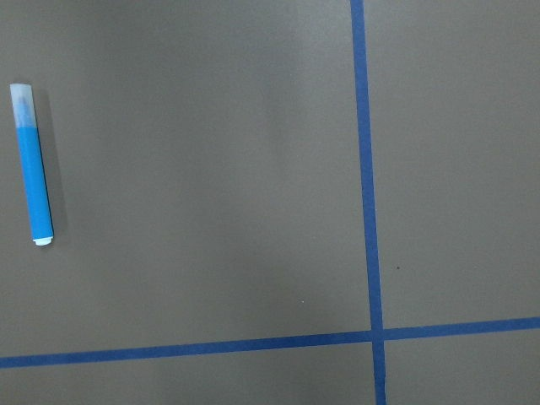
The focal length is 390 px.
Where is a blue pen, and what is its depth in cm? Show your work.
Location: (21, 92)
Edges: (19, 83), (44, 244)
Size in the image = √((44 − 19)² + (244 − 83)²) = 163 px
Physical size ≈ 13.4 cm
Depth = focal length × physical size / size in the image = 390 × 13.4 / 163 = 32.1 cm
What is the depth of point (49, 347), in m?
0.344
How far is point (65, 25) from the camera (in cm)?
32.3
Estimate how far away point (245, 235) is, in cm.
33.1
